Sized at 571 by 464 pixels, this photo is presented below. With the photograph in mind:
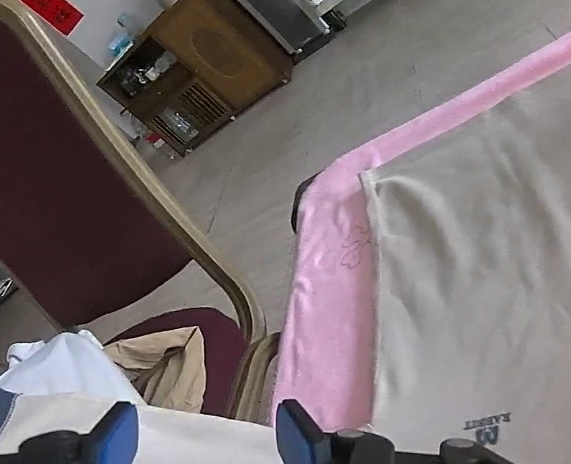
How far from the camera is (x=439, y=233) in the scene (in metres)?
0.452

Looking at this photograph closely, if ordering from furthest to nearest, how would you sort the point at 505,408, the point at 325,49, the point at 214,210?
the point at 325,49
the point at 214,210
the point at 505,408

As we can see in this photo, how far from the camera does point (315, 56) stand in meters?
2.252

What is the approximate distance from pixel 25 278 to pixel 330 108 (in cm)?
133.2

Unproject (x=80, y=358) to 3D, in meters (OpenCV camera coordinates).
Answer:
(-0.196, 0.120, 0.444)

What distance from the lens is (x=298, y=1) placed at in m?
2.101

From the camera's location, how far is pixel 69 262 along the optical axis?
25.11 inches

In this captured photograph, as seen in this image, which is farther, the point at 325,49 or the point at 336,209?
the point at 325,49

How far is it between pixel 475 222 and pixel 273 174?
4.482 feet

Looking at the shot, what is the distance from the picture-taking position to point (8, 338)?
122.74 inches

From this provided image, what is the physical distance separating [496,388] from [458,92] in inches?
45.43

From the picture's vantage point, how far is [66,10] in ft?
7.955

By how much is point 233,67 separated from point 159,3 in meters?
0.471

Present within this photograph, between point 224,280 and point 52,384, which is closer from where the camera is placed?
point 52,384

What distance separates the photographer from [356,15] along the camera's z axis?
222.0cm

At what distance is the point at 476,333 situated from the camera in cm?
35.5

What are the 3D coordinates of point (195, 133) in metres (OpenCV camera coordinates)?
(-0.451, -0.513, 2.542)

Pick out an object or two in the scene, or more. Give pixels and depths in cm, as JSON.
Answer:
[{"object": "cream sweatshirt", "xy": [537, 300], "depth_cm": 33.5}, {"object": "pink cover", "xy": [328, 266], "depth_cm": 54.3}]
